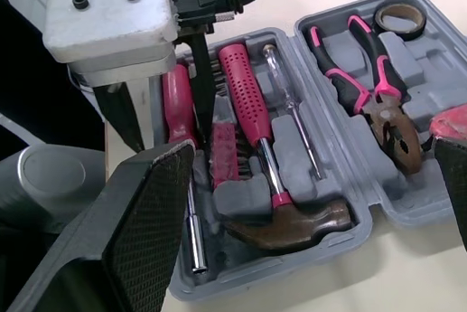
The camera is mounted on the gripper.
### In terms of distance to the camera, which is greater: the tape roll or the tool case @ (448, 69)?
the tape roll

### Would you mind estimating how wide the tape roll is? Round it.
4 cm

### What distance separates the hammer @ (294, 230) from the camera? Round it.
20 cm

